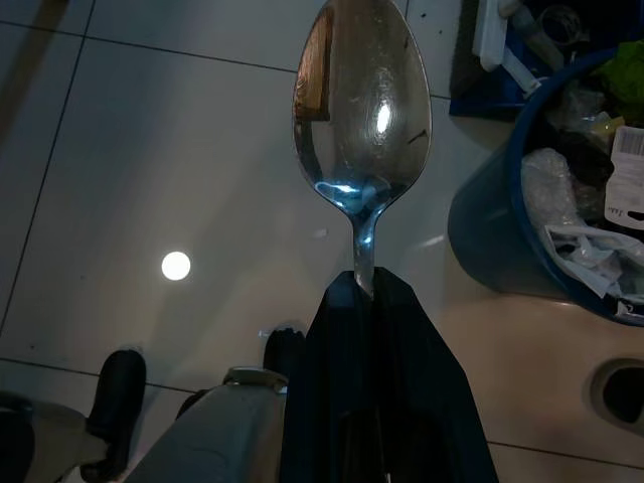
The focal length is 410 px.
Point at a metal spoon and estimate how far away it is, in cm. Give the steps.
Position in the image: (364, 102)
Edges: (295, 147), (429, 147)
Size in pixels = 429 - 295 = 134 px
True size: about 3.9 cm
Depth = focal length * true size / size in pixels = 410 * 3.9 / 134 = 11.9 cm
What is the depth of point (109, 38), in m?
0.734
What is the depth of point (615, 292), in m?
0.435
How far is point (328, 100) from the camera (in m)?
0.114
